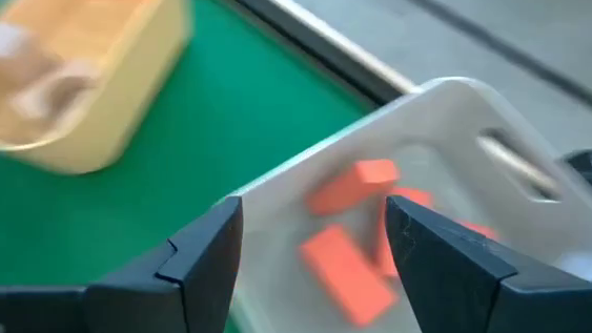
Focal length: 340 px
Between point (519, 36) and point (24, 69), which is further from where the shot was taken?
Point (519, 36).
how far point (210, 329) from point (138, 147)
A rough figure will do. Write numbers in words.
Twenty-four centimetres.
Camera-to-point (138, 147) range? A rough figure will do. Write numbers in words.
Twenty-eight centimetres.
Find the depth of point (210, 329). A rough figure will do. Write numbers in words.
Seven centimetres.
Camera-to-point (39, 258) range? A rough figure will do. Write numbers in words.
Twenty-five centimetres.
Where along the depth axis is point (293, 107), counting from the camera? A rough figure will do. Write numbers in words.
Thirty centimetres.
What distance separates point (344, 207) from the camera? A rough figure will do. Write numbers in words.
Twenty-five centimetres.
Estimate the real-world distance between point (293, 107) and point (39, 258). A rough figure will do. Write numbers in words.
Twenty-three centimetres.
